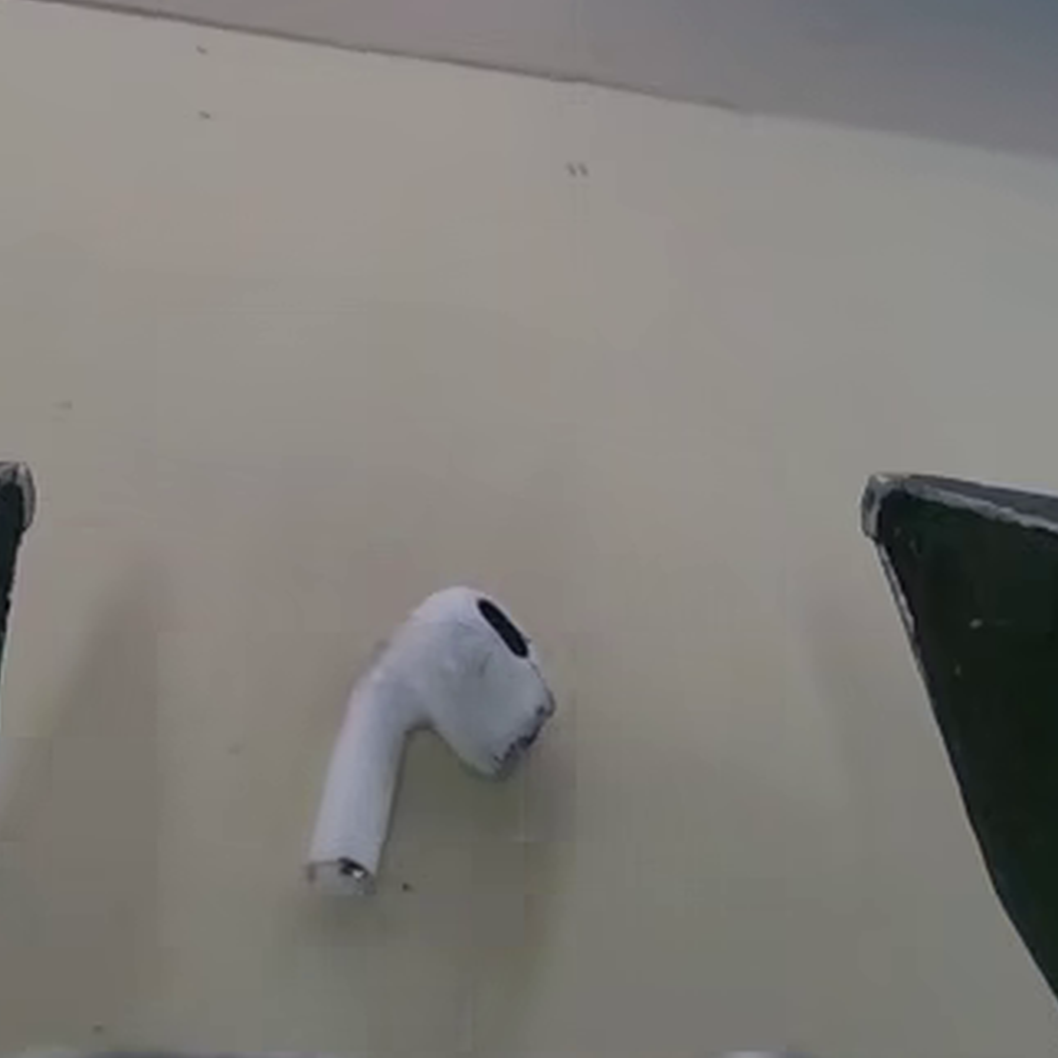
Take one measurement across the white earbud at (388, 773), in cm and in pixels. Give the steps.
Physical size ≈ 3.1 cm
Edges: (307, 867), (517, 628)
Size in pixels = √((517 − 307)² + (867 − 628)²) = 318 px
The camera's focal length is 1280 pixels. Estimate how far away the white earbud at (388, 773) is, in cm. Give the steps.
Depth = focal length × physical size ÷ size in pixels = 1280 × 3.1 ÷ 318 = 12.5 cm
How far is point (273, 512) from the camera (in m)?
0.136
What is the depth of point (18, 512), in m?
0.105
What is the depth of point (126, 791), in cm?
11.3
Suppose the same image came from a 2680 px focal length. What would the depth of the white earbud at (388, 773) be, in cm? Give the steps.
Depth = focal length × physical size ÷ size in pixels = 2680 × 3.1 ÷ 318 = 26.1 cm
